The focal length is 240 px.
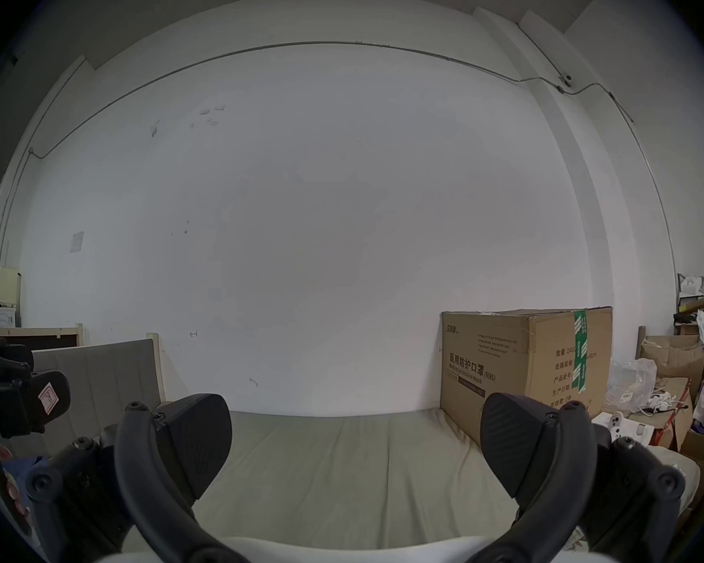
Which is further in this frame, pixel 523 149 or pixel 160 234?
pixel 523 149

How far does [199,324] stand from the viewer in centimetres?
103.7

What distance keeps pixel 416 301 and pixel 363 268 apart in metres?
0.30

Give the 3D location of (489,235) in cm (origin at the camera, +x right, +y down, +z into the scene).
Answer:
(75.7, -25.9, 115.7)

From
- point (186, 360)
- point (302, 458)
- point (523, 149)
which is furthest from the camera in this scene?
point (523, 149)

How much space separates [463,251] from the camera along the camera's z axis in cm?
114.5

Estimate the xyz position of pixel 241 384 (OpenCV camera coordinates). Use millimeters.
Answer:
(-549, 503, 1017)

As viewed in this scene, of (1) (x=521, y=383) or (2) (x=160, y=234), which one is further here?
(2) (x=160, y=234)

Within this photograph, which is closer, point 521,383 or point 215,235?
point 521,383

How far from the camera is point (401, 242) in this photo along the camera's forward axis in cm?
113.4

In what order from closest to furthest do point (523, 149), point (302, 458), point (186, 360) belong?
1. point (302, 458)
2. point (186, 360)
3. point (523, 149)

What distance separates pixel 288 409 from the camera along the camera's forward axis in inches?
40.07

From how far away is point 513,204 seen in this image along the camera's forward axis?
1181mm

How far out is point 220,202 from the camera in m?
1.11

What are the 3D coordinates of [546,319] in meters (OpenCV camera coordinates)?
(0.550, 0.104, 0.518)

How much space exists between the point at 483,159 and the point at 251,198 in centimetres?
137.9

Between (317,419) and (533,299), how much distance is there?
1.36 metres

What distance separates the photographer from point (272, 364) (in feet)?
3.41

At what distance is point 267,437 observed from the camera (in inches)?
30.46

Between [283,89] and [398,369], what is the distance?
6.095 ft

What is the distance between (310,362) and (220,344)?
46.3 centimetres

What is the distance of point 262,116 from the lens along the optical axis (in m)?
1.18

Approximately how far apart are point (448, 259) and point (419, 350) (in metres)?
0.48
